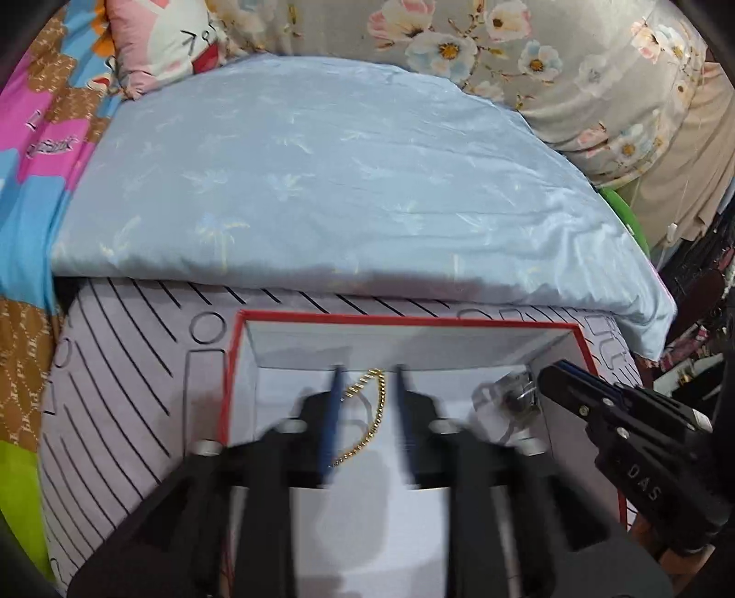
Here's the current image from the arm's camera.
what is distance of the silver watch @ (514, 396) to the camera approx. 18.4 cm
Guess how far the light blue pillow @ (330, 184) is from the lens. approx. 24.0 cm
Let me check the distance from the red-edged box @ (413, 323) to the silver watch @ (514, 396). approx. 11.4 cm
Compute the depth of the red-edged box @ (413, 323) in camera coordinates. approx. 14.4 cm
